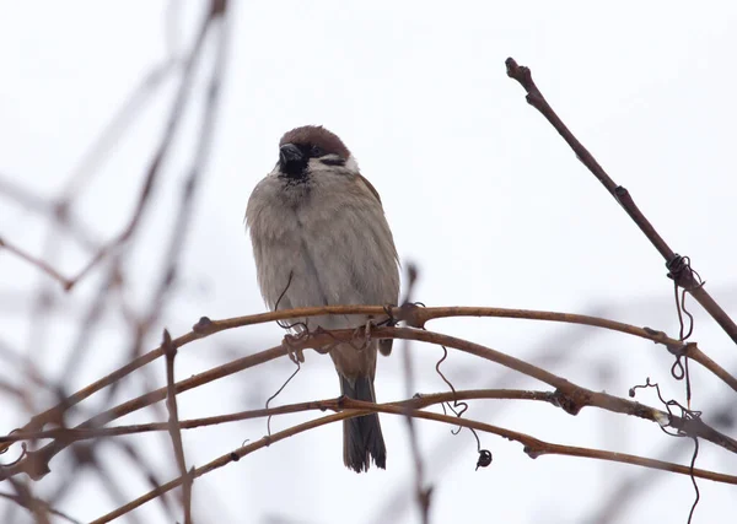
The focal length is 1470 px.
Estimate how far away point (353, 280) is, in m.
0.546
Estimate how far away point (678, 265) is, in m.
0.327
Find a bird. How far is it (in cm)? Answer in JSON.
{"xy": [327, 260], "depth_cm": 54.1}
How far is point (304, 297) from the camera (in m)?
0.548
